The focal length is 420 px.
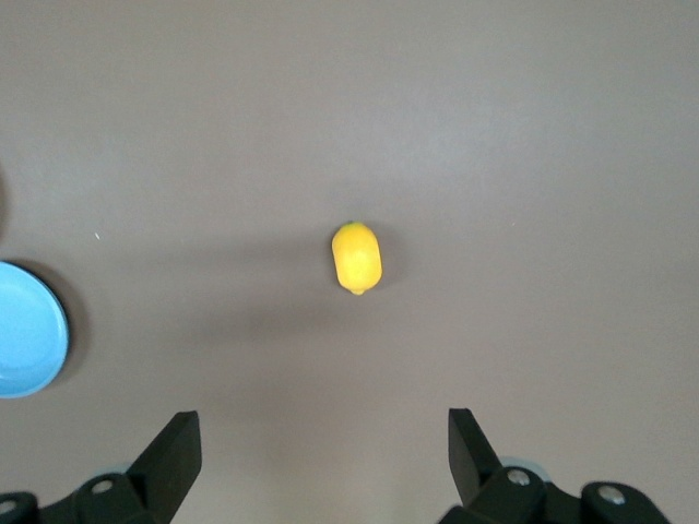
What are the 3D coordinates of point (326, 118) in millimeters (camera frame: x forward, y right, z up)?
(531, -33, 183)

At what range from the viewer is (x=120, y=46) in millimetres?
525

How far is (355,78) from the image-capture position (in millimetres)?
520

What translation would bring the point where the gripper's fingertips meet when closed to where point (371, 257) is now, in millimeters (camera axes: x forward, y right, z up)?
(327, 33, 67)

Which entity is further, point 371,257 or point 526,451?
point 526,451

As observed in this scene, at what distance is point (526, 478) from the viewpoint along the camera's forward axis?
10.2 centimetres

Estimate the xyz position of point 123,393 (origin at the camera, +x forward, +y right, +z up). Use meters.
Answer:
(0.617, -0.336, -0.191)

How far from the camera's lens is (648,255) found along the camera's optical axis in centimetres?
54.5

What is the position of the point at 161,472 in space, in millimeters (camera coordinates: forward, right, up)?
(118, -54, -59)

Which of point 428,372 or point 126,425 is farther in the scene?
point 126,425

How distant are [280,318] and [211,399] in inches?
6.43

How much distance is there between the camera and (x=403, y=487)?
2.052 feet

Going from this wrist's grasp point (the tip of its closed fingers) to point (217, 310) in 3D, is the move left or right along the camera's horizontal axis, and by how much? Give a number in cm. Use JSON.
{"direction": "left", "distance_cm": 17.6}

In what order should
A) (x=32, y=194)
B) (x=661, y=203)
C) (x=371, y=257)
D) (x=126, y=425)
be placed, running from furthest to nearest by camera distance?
1. (x=126, y=425)
2. (x=32, y=194)
3. (x=661, y=203)
4. (x=371, y=257)

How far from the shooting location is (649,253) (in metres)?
0.544

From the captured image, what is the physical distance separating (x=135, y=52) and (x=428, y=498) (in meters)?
0.734

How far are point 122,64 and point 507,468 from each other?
0.616 m

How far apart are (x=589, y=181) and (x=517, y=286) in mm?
159

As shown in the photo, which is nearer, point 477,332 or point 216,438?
point 477,332

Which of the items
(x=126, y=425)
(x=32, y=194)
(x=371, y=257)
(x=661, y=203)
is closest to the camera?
(x=371, y=257)

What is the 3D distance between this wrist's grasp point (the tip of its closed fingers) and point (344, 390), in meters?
0.452

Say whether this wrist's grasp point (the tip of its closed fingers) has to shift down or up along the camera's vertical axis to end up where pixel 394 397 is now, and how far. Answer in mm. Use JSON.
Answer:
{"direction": "down", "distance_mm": 131}

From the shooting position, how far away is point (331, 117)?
0.530m

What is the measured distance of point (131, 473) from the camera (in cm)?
11.4

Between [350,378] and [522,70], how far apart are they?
1.499 feet

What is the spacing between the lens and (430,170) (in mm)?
537

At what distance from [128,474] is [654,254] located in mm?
629
